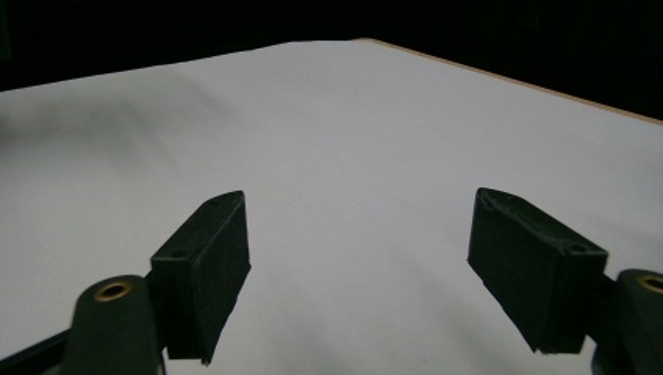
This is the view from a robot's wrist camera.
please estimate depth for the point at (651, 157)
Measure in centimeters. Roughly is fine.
27 cm.

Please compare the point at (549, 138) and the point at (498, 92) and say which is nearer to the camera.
The point at (549, 138).

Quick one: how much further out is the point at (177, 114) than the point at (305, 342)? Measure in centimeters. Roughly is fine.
19 cm.

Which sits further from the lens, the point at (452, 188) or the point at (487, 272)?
The point at (452, 188).

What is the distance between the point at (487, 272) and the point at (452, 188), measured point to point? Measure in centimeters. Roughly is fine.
16 cm.

